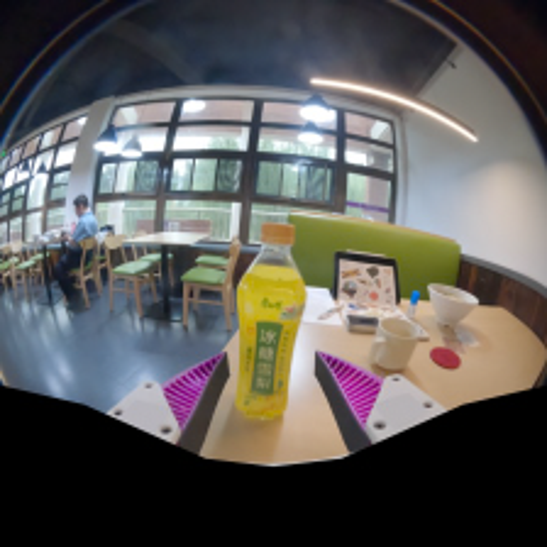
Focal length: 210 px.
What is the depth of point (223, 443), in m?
0.166
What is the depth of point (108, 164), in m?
2.366
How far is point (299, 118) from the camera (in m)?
2.686
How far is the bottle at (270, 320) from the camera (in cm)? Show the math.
Real size ≈ 5.4 cm
Edge pixels: (239, 320), (298, 321)
Size in the image = √((298 − 239)² + (321 − 320)²) = 59 px
Depth = focal length × real size ÷ size in the image = 210 × 5.4 ÷ 59 = 19.2 cm
